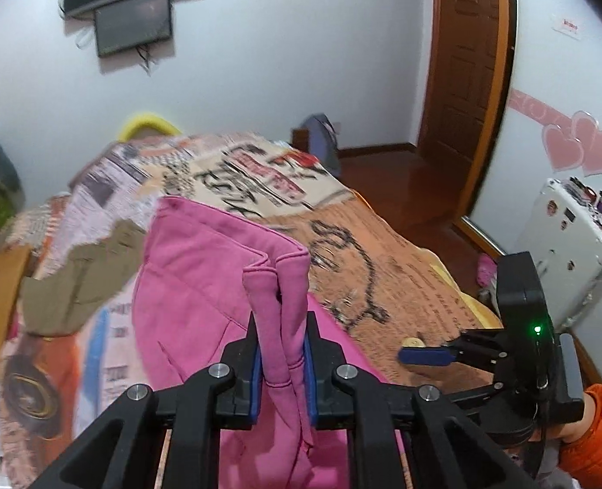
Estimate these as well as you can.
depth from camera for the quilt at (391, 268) 0.39 metres
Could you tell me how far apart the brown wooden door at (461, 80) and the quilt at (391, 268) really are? 1.97 metres
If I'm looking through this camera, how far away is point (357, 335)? 0.28 metres
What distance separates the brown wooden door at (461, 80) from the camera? 1.45 metres
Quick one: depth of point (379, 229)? 0.47 metres
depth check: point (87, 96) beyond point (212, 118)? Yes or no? No
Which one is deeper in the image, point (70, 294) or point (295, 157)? Point (295, 157)
